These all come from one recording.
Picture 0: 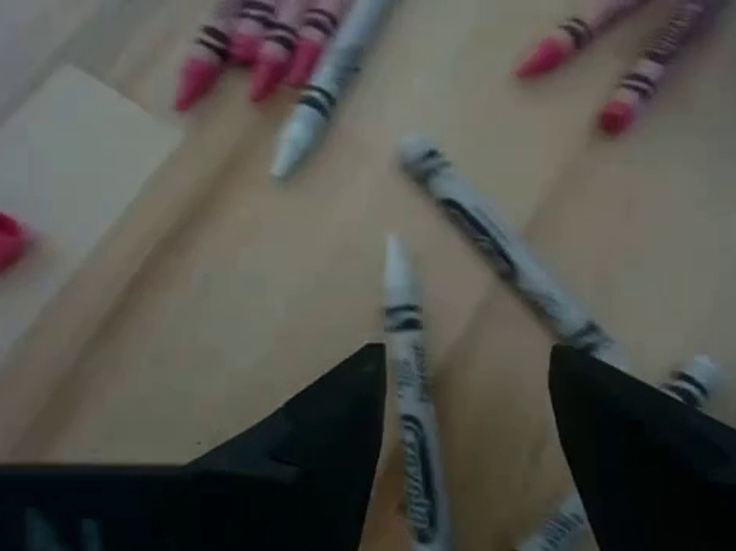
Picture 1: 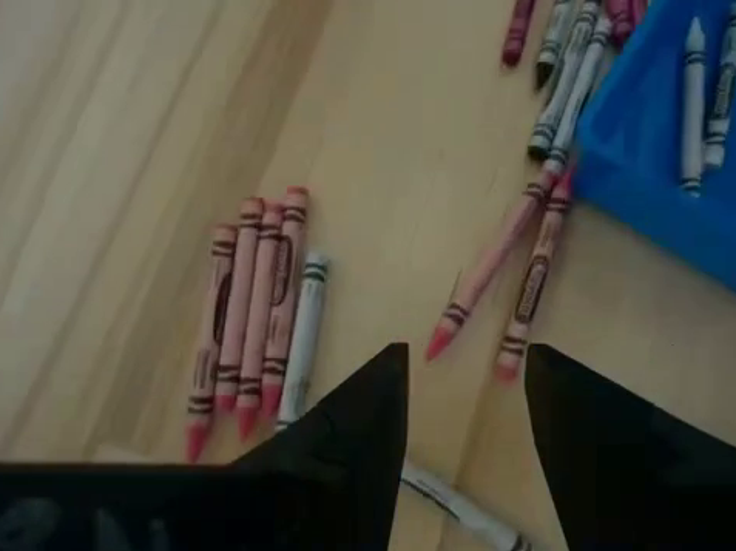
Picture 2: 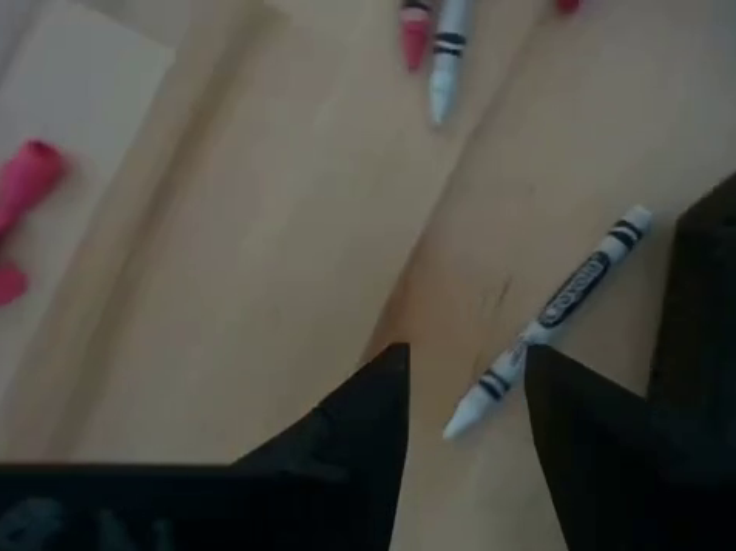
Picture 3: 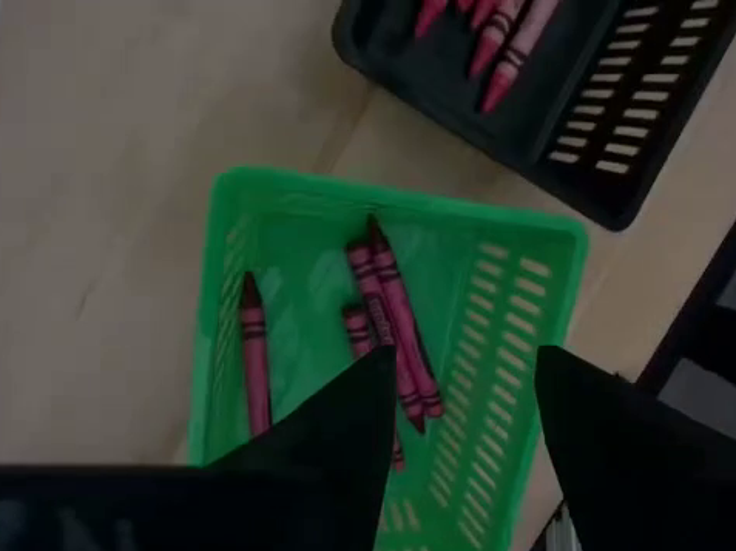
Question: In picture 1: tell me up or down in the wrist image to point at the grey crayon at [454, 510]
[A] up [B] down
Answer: B

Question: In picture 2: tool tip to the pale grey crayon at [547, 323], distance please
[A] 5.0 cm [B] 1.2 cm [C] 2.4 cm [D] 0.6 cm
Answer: A

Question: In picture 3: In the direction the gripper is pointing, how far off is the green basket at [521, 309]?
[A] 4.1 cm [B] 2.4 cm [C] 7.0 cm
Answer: C

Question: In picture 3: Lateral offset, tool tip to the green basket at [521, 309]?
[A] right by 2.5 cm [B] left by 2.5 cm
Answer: A

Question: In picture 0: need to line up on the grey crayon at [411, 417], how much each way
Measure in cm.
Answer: Left by 1.4 cm / down by 1.8 cm.

